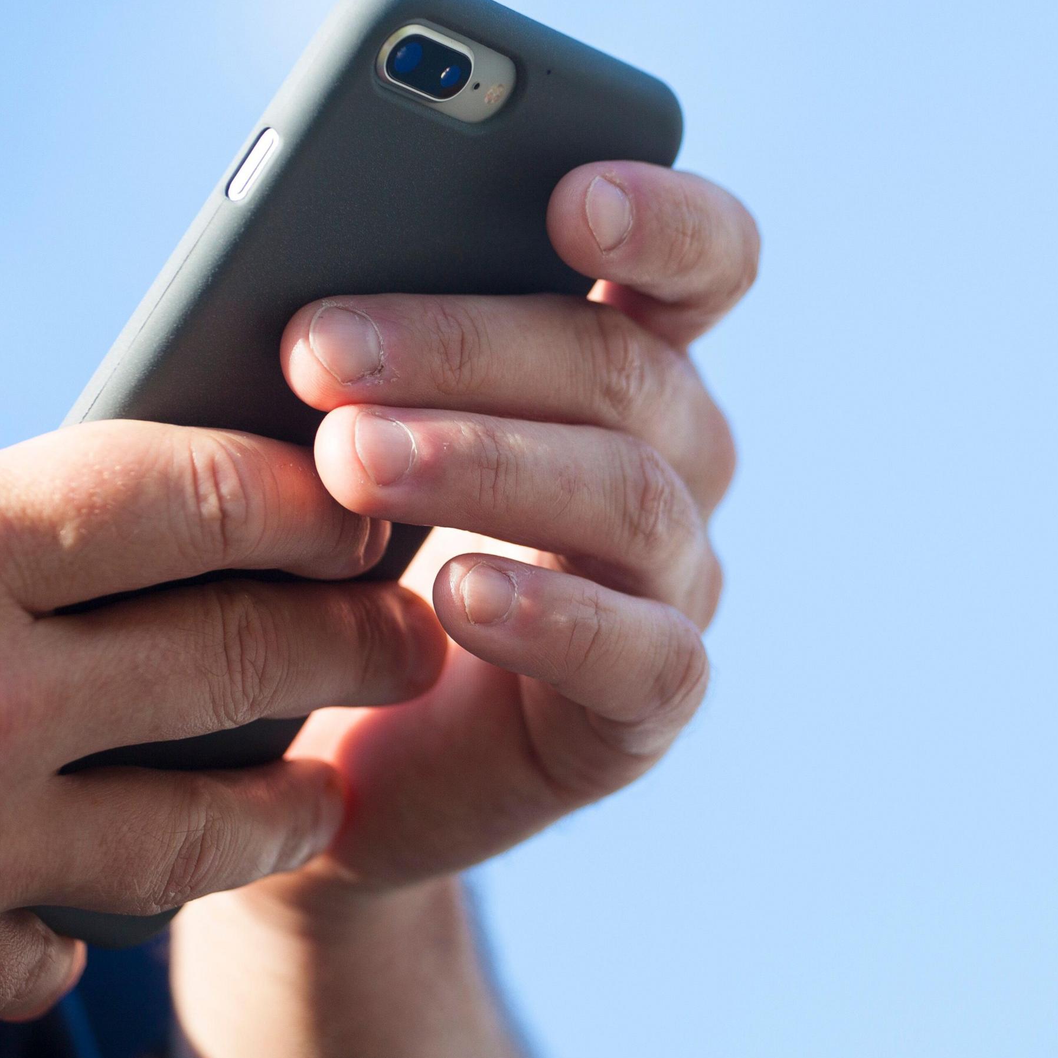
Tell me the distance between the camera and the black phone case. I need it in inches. 8.3 in
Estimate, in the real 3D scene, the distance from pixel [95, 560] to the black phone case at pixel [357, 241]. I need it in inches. 2.4 in
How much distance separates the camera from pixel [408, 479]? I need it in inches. 8.1 in
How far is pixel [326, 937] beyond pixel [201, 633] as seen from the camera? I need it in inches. 4.2 in
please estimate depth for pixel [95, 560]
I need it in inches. 7.4 in
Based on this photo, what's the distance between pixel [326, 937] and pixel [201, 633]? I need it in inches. 5.2 in
